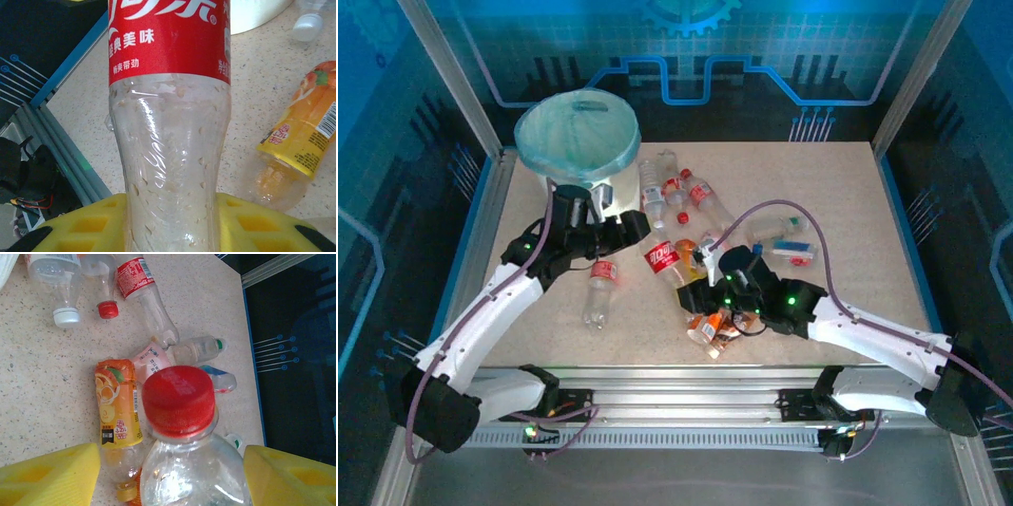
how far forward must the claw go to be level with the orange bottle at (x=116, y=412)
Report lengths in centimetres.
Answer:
16.2
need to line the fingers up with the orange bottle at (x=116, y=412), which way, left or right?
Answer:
left
